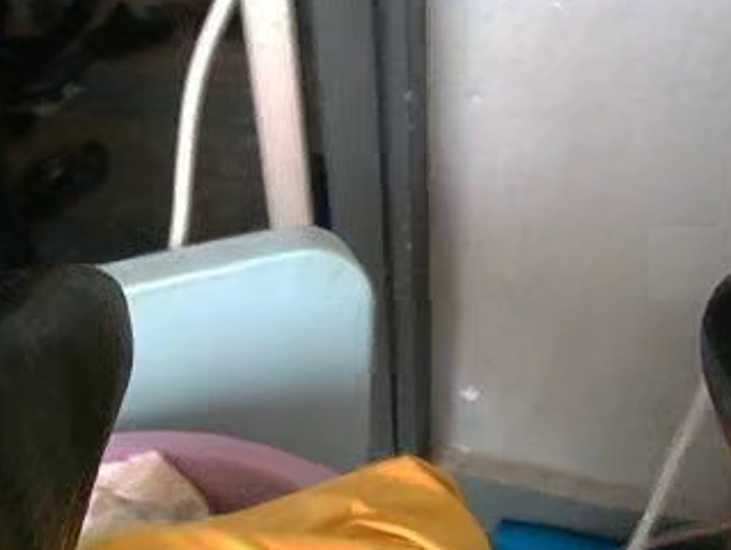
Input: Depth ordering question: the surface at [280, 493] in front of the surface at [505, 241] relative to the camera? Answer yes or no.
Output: yes
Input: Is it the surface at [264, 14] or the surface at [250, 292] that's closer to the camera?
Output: surface at [250, 292]
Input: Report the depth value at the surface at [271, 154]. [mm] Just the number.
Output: 905
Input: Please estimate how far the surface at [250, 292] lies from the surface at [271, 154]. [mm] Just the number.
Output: 497
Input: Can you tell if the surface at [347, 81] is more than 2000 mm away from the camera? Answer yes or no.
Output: no
